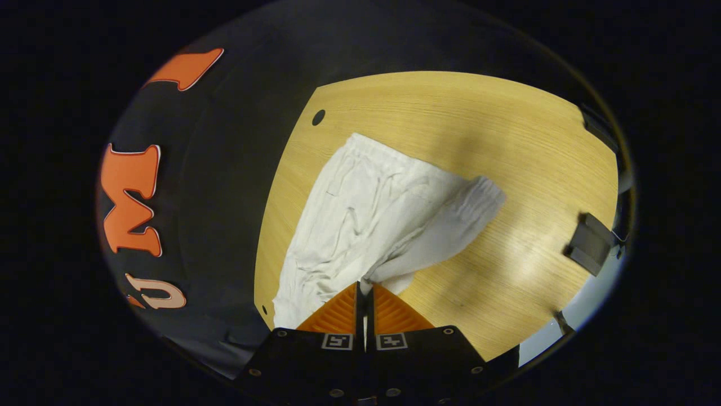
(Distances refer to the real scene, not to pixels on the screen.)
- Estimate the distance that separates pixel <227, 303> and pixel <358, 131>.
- 0.88 m
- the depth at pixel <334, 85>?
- 0.40 m
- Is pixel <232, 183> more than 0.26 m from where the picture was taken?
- Yep
